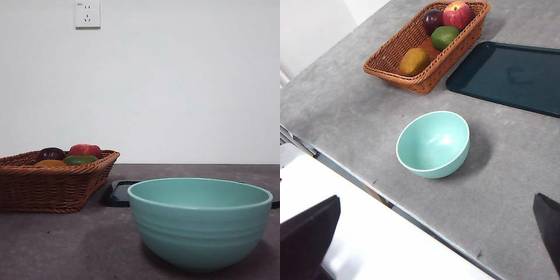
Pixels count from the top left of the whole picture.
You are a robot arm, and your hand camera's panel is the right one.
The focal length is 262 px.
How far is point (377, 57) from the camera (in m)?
0.62
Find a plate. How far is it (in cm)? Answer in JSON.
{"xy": [525, 76], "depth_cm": 50.2}
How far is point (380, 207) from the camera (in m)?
0.43
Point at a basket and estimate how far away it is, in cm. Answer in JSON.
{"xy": [391, 58], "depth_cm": 64.6}
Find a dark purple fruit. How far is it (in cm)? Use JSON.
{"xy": [433, 18], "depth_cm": 63.8}
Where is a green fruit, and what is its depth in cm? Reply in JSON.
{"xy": [445, 36], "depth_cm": 58.6}
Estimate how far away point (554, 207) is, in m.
0.10
